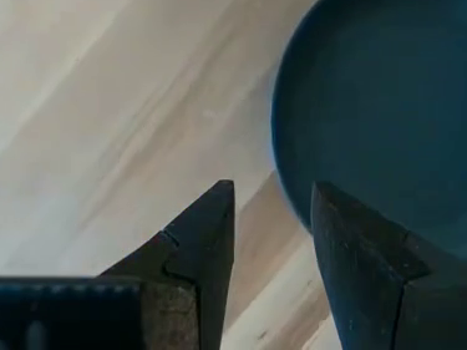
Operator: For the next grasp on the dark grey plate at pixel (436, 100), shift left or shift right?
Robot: Pretty sure it's right.
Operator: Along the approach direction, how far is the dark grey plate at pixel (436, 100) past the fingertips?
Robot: 14.9 centimetres.
